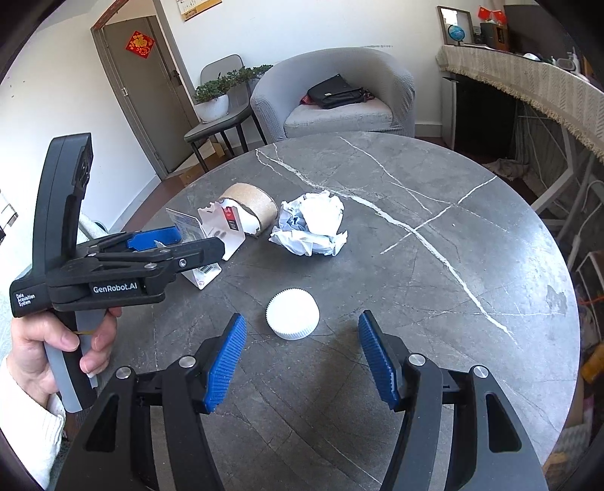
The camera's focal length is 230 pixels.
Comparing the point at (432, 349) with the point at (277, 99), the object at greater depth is the point at (277, 99).
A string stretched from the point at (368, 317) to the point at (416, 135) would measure 168.9cm.
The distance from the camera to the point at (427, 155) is 22.6cm.
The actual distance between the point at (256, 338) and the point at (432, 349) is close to 10.3cm.
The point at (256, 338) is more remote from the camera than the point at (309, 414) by 3.7cm.
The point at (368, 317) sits 10.7cm from the camera.
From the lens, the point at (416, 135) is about 132.9cm away.
